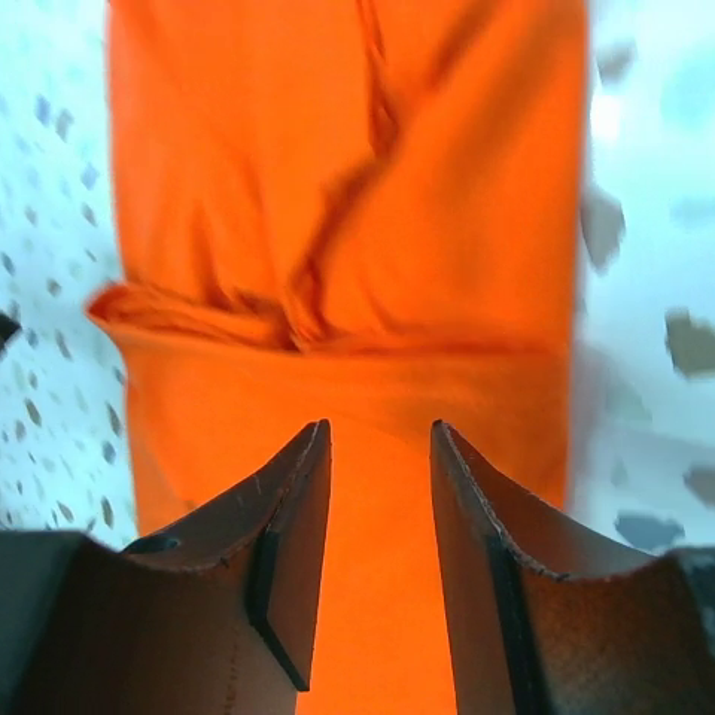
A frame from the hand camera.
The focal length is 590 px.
how far forward along the gripper's pointing direction is the orange cloth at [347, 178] relative to the finger tips
[inches] Just the number.
3.6
What's the horizontal offset of the orange cloth from the tool tip in this view? [inches] Just the number. Positive means right.
-0.4
